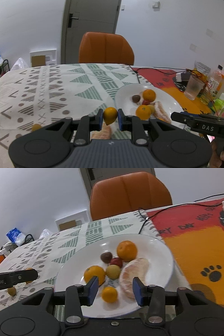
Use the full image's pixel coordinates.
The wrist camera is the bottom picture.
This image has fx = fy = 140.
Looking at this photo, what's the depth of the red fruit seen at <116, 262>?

I'd say 261 mm.

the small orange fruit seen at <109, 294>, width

I'd say 26 mm.

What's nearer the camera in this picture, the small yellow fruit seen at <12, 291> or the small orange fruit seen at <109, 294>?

The small orange fruit is the nearer one.

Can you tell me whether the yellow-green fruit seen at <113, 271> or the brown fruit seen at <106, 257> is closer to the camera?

Pretty sure it's the yellow-green fruit.

